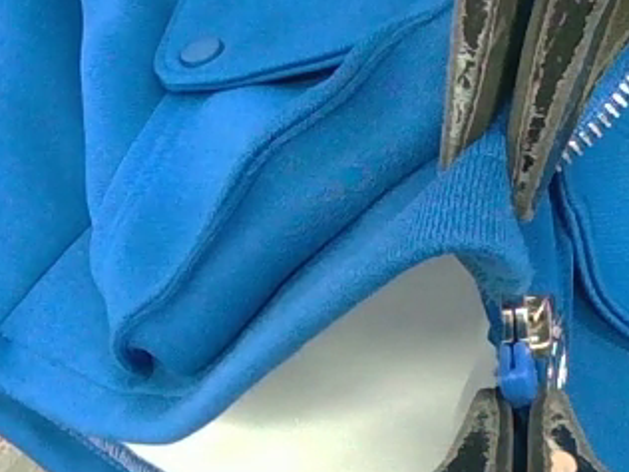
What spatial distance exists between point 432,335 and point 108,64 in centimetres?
15.1

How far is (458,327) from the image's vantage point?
298 mm

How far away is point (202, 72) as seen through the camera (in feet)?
1.048

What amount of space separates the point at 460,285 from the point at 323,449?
0.242ft

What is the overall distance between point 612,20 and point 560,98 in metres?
0.020

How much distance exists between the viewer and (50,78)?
378mm

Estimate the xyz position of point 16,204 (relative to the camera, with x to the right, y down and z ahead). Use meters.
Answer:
(-0.106, -0.011, 0.357)

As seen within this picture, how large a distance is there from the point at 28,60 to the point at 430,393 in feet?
0.679

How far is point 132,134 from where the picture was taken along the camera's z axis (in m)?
0.321

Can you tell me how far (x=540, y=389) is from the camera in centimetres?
12.8

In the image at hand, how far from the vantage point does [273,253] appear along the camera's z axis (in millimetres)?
239

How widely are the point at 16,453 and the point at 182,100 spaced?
14.3 centimetres

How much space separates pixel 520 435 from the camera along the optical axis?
123 mm

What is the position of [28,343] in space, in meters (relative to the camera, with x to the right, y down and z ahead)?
(-0.095, 0.038, 0.329)

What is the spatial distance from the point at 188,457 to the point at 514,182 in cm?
21.4

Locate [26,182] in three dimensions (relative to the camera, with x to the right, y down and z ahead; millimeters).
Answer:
(-104, -19, 362)

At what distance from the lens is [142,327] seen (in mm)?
260

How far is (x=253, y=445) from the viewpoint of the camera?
30.6 cm
